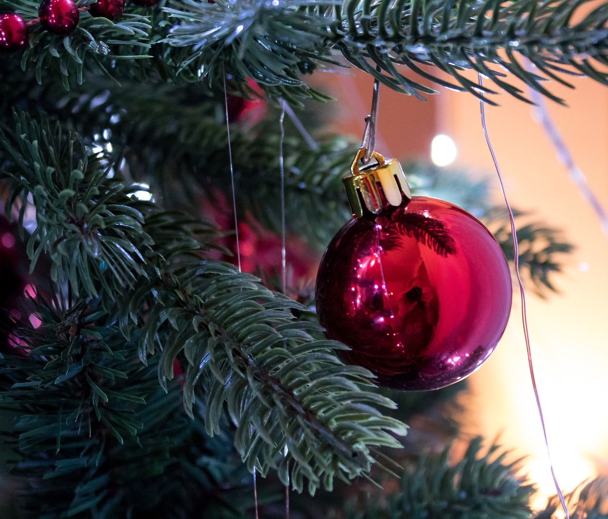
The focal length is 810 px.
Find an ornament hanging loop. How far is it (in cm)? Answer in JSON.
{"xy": [371, 125], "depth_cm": 17.3}
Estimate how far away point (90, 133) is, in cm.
21.7
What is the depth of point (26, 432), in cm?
16.7
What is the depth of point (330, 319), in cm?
16.4
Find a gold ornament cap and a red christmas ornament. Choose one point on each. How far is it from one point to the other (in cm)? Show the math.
Gold ornament cap: pixel (375, 184), depth ≈ 16.5 cm
Red christmas ornament: pixel (411, 285), depth ≈ 15.7 cm
Offset across the image ≈ 2.1 cm
Depth offset = 16.5 - 15.7 = 0.8 cm
Total distance = √(offset across the image² + depth offset²) = √(2.1² + 0.8²) = 2.2 cm
